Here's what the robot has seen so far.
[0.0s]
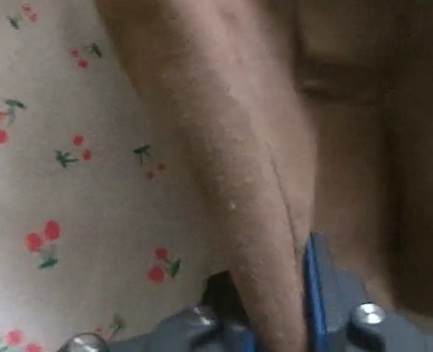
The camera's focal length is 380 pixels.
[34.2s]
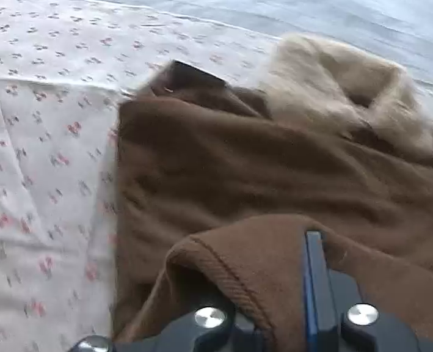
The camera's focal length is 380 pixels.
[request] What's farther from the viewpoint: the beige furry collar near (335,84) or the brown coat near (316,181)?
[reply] beige furry collar
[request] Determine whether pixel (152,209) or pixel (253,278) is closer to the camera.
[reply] pixel (253,278)
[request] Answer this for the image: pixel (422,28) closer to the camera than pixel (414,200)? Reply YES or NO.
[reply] NO
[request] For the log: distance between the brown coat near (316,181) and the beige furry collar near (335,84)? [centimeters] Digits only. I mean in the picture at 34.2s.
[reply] 14.2
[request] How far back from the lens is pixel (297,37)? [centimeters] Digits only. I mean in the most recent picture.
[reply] 45.3
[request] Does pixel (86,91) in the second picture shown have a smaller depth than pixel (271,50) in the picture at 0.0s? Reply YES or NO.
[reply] NO
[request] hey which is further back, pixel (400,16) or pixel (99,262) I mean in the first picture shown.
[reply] pixel (400,16)
